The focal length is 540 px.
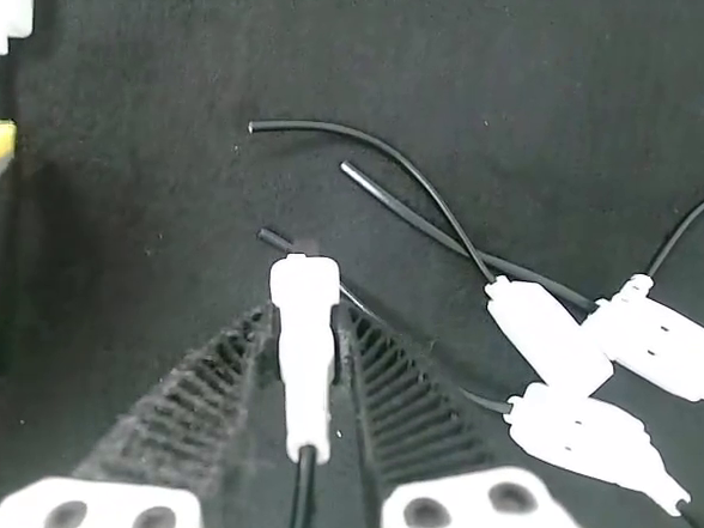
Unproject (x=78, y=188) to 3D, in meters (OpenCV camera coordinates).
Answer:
(-0.108, -0.030, 0.212)

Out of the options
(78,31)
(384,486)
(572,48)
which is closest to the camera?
(384,486)

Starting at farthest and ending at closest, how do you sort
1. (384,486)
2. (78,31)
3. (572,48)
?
1. (572,48)
2. (78,31)
3. (384,486)

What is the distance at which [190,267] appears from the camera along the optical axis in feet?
0.723

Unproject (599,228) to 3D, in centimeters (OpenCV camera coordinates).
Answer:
(10.8, -1.6, 24.3)

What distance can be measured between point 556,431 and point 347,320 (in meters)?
0.146

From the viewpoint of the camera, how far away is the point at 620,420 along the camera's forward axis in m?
0.229

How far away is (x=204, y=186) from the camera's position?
21.8 cm

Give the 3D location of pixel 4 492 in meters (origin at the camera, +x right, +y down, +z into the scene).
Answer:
(-0.140, 0.092, 0.218)

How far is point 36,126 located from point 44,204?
1.20 inches

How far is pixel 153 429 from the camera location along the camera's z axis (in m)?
0.089

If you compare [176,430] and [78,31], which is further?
[78,31]

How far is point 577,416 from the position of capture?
22.7cm

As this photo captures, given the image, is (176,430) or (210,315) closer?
(176,430)

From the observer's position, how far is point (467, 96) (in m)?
0.231

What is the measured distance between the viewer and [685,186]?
0.246m

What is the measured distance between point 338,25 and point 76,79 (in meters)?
0.106

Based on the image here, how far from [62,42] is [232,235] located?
0.325 ft

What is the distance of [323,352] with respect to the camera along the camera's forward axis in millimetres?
122

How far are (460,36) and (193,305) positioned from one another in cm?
15.8

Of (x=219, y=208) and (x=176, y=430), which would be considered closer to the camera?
(x=176, y=430)

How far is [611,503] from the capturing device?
9.92 inches

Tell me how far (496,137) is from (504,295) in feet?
0.223
